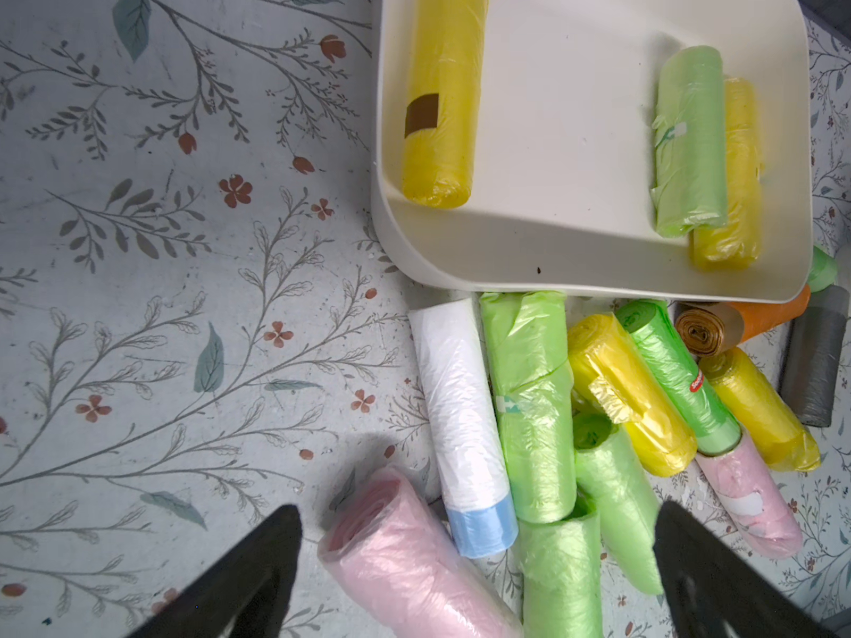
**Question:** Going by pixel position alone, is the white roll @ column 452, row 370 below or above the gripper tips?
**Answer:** above

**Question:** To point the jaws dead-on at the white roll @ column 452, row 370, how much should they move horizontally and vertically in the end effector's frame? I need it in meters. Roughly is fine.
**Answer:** left 0.01, then down 0.03

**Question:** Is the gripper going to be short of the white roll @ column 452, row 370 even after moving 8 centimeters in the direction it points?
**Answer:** yes

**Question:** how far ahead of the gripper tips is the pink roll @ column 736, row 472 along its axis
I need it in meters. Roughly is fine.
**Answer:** 0.15

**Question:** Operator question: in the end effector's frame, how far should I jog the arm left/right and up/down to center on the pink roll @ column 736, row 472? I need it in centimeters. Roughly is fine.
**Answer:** right 22, then down 16

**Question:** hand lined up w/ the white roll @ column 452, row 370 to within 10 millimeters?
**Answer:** no

